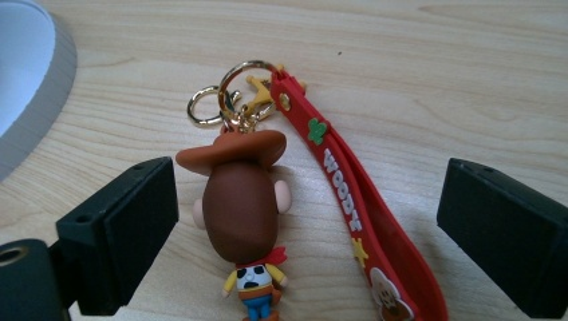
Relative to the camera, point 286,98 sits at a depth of 123 mm.
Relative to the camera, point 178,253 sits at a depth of 116 mm.
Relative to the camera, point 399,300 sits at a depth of 82 mm.
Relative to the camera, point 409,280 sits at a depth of 89 mm.
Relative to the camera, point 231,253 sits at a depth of 95 mm.
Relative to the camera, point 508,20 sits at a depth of 144 mm.
